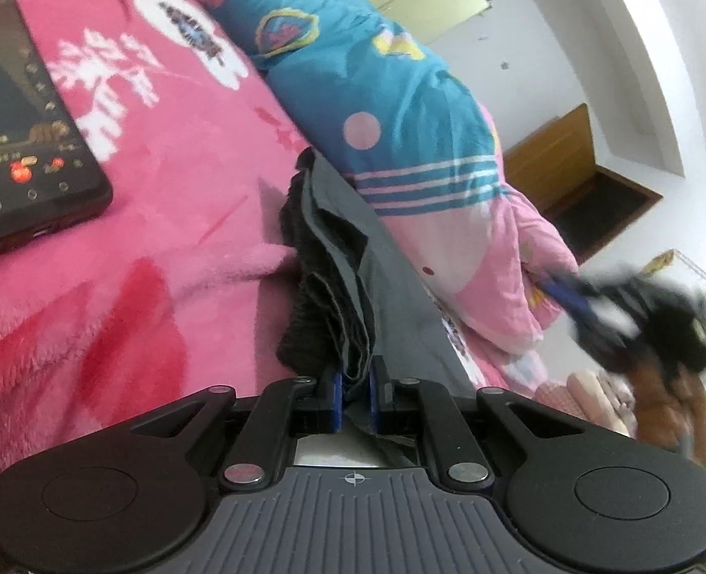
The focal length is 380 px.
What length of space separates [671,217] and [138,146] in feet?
8.369

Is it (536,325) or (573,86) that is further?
(573,86)

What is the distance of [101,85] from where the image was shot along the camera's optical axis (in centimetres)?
13.9

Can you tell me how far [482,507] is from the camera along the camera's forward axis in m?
0.052

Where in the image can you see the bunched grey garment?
(349,265)

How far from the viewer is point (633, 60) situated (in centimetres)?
164.8

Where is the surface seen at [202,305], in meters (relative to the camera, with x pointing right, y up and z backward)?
(-0.057, -0.007, -0.135)

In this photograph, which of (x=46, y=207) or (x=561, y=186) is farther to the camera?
(x=561, y=186)

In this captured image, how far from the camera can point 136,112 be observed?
160 mm

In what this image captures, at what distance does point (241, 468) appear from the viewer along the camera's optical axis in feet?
0.202

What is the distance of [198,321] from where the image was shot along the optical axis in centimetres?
13.0

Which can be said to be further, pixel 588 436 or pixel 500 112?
pixel 500 112

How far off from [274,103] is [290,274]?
0.428 metres

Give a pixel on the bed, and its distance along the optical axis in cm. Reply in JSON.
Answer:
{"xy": [152, 245], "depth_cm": 12.5}

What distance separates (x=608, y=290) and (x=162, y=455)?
301 mm

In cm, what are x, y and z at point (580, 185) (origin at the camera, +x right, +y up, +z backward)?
(174.1, 76.7, -245.8)

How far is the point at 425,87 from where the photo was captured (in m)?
0.530

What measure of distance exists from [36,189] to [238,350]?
0.095m

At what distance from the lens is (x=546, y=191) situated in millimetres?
2437
